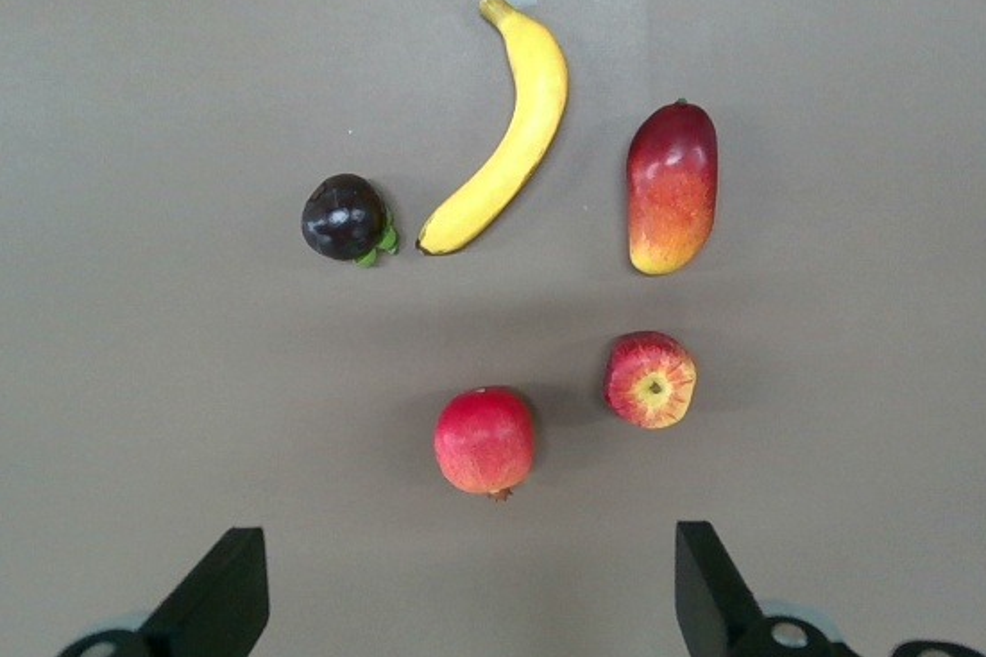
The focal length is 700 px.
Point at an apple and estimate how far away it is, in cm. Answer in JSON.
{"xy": [650, 373], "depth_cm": 48.8}
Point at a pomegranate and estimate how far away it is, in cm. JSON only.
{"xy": [484, 432], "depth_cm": 49.8}
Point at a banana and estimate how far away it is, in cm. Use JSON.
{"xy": [539, 68], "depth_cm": 48.0}
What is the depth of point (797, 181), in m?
0.52
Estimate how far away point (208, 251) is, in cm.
54.4
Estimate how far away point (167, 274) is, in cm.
54.9
